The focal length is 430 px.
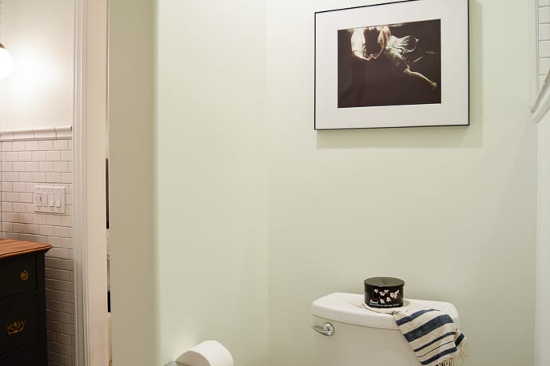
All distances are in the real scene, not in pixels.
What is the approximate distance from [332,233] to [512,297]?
626mm

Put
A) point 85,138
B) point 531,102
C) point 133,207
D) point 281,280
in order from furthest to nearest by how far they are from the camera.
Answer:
point 85,138, point 281,280, point 531,102, point 133,207

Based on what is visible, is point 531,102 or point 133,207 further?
point 531,102

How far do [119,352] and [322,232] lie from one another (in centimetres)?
82

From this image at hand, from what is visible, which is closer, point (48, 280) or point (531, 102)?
point (531, 102)

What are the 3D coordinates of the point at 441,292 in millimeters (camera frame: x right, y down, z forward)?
(574, 375, 1482)

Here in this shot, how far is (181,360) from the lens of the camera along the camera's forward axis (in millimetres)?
1152

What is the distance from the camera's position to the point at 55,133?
213 centimetres

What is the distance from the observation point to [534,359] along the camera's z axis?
1.38 metres

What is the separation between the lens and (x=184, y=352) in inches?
45.7

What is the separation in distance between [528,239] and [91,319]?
1.90 metres

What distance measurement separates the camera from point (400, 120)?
4.96ft

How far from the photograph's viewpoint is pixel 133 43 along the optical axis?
1.11 meters

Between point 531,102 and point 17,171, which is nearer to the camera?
point 531,102

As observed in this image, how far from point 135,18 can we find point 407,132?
0.96m

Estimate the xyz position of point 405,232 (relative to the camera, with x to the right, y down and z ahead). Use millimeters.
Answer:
(466, 178, 1533)

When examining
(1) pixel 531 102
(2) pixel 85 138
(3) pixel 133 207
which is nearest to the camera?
(3) pixel 133 207

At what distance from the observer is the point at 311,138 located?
1.66m

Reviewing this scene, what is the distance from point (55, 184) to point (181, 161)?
127 centimetres

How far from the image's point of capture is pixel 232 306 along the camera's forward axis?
146 centimetres

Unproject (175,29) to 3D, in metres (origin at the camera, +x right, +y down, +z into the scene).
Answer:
(-0.27, -0.42, 1.16)

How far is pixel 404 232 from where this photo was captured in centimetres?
154

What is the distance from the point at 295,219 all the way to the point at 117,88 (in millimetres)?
841
